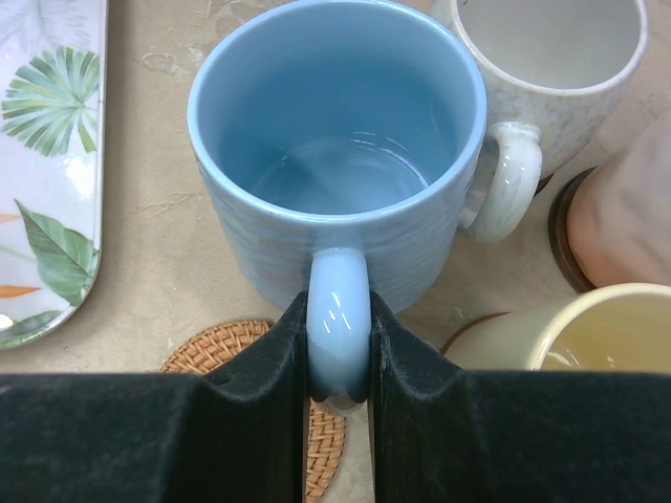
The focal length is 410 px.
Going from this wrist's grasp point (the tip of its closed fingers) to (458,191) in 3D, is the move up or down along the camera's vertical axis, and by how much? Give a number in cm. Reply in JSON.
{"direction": "up", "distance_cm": 3.5}

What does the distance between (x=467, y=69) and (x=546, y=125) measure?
53 mm

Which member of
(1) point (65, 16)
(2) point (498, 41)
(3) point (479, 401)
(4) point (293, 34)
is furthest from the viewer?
(1) point (65, 16)

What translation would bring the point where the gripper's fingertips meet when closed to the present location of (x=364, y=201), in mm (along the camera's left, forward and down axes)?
(-11, 44, -42)

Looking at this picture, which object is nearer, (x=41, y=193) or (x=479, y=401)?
(x=479, y=401)

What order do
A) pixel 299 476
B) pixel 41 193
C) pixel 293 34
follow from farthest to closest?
1. pixel 41 193
2. pixel 293 34
3. pixel 299 476

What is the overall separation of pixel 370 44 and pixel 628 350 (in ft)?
0.493

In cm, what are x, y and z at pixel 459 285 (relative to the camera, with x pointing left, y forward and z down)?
(-6.4, 22.4, 1.6)

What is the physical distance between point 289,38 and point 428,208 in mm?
85

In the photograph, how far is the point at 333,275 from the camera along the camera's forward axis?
0.365 ft

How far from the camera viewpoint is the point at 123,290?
217 millimetres

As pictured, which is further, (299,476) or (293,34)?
(293,34)

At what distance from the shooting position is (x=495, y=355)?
0.462 feet

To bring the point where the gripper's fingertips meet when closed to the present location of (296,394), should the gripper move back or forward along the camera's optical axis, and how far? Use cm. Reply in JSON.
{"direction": "back", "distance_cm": 5.0}

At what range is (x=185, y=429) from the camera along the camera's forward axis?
0.039 meters

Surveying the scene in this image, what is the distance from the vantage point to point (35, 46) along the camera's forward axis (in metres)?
0.244

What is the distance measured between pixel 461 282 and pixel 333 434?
103mm

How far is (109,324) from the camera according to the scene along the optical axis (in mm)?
212

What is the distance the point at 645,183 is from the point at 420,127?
0.298ft

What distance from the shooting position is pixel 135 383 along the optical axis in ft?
0.113

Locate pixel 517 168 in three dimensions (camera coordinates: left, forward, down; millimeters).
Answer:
(-64, 150, -33)

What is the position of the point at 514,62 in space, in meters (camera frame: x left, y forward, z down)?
(-0.087, 0.206, -0.098)

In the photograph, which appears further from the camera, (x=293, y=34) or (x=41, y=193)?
(x=41, y=193)

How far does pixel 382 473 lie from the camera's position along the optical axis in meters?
0.099

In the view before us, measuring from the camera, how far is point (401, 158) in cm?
19.0

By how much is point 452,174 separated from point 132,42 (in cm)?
24.4

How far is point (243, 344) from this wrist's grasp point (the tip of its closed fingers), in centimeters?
8.2
